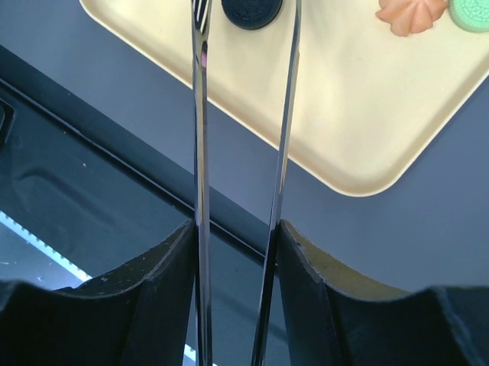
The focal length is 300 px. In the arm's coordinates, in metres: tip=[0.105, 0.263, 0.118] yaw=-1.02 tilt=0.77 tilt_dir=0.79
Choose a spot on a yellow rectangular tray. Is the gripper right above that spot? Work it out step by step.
Yellow rectangular tray: pixel (377, 93)
Where the gripper would land: (267, 192)
Error right in the image: about 0.083 m
Error up in the image: about 0.080 m
Image right, in the arm's axes = (cos(yaw), sin(yaw)) = (cos(-1.02), sin(-1.02)) = (0.523, -0.852)
Image up, in the arm's axes = (-sin(yaw), cos(yaw)) = (0.852, 0.523)
Move = error right * image right + error up * image up = 0.083 * (0.523, -0.852) + 0.080 * (0.852, 0.523) = (0.112, -0.029) m
Goal = tip + move = (0.105, 0.263) + (0.112, -0.029) = (0.217, 0.234) m
Length of the move = sqrt(0.112^2 + (-0.029)^2) = 0.116 m
Lined up (within 0.02 m)? 0.116 >= 0.02, so no
